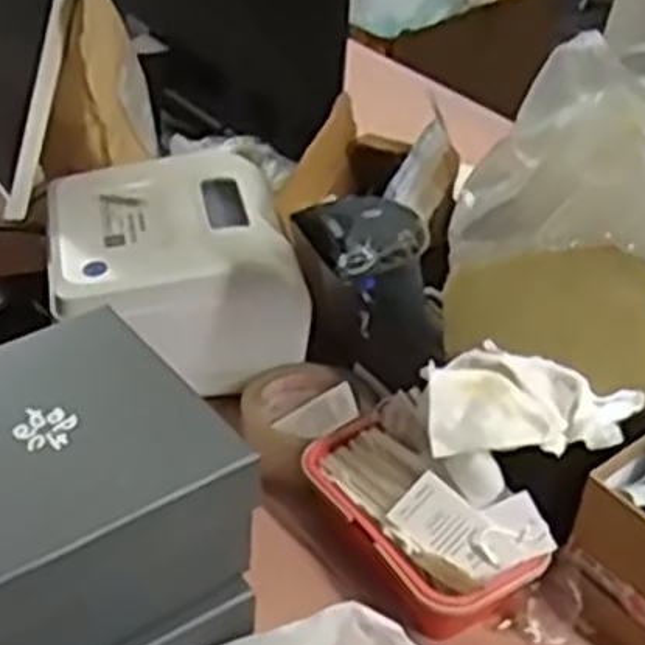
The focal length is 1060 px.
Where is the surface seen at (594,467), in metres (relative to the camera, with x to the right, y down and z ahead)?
(0.164, 0.089, 0.669)

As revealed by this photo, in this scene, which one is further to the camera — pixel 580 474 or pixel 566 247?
pixel 566 247

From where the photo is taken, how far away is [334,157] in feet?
2.948

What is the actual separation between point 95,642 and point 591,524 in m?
0.316

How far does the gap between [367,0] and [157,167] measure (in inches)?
54.59

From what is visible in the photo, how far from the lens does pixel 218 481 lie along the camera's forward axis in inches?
21.13

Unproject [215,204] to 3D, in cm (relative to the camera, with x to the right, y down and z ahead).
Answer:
(-8.6, -9.4, 84.6)

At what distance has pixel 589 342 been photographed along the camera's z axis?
0.723 metres

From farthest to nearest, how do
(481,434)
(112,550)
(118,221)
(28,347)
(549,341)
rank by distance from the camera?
(118,221), (549,341), (481,434), (28,347), (112,550)

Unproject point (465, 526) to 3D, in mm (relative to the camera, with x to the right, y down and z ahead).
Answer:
(89, 128, 679)

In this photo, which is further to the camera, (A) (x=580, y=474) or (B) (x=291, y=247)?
(B) (x=291, y=247)

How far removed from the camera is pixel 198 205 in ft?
2.715

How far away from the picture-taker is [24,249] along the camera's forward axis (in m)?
0.982

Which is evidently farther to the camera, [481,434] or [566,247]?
[566,247]

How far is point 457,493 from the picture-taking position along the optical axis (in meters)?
0.680

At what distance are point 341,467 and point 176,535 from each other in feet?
0.739

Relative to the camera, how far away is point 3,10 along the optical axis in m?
1.101

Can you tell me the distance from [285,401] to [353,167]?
22.0 cm

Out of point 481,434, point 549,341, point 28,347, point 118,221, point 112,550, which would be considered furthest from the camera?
point 118,221

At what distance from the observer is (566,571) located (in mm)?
685

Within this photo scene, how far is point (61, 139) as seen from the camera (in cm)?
86.4

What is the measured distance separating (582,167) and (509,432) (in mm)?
188

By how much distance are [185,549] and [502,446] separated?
223 millimetres
